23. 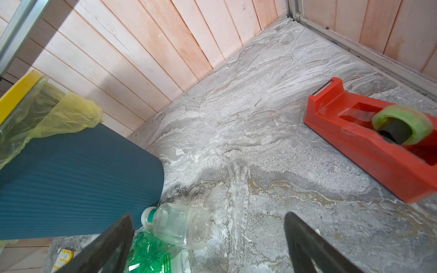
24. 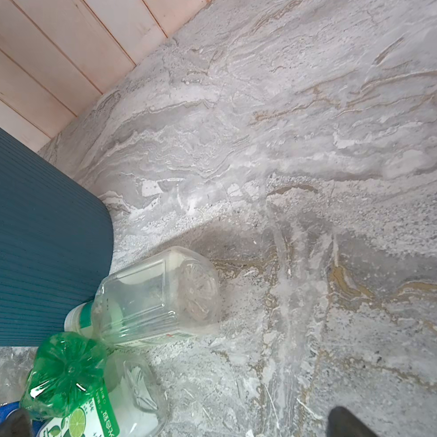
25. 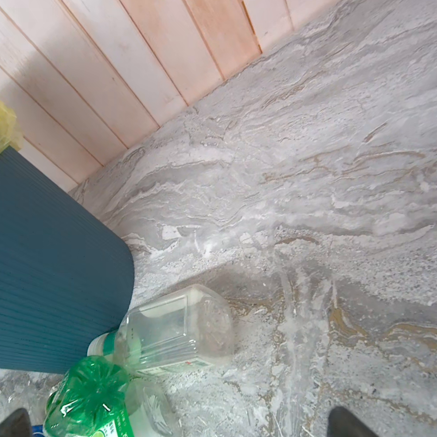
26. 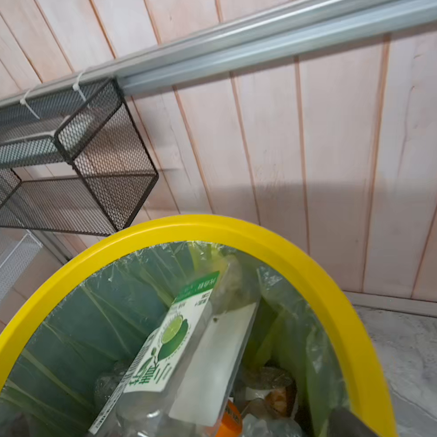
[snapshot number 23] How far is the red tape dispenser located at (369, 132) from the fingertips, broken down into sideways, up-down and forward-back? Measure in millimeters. right: 181, up: 13, forward: 88
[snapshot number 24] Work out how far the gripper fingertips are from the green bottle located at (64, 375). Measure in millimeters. 150
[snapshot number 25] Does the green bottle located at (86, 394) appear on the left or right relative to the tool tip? left
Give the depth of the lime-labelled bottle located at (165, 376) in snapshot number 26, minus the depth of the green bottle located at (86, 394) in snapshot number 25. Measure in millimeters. -32
